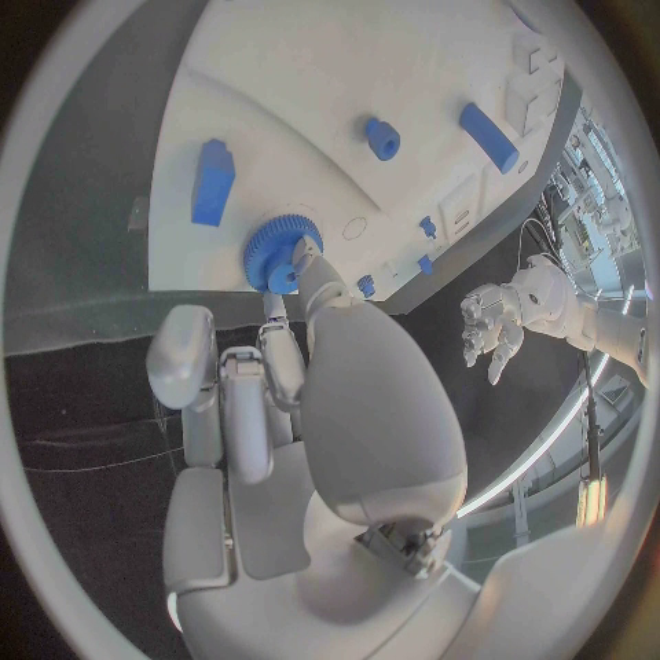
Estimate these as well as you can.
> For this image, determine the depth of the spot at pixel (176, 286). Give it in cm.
11.7
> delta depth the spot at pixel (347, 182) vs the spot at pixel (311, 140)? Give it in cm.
4.2
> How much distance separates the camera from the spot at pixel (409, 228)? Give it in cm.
18.9
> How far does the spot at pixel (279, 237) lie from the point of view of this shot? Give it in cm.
11.2
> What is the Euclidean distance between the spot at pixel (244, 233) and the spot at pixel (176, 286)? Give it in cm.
6.7
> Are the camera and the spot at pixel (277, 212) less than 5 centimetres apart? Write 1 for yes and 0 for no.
0
